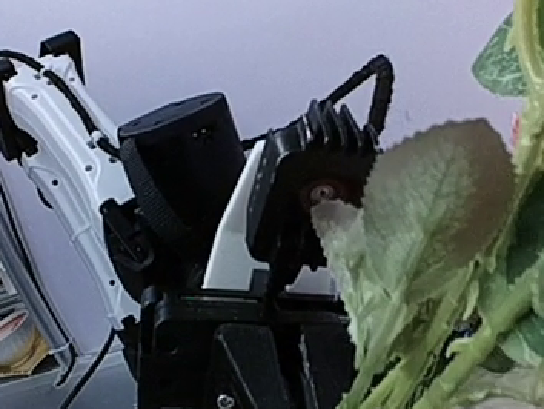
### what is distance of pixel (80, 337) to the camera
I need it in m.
0.760 meters.

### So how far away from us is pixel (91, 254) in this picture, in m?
0.471 meters.

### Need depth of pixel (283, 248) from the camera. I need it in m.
0.175 meters.

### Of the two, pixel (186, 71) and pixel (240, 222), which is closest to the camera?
Pixel (240, 222).

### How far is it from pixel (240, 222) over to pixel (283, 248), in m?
0.024 meters.

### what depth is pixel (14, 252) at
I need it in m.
0.711 meters.

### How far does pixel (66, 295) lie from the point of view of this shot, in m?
0.741 meters.

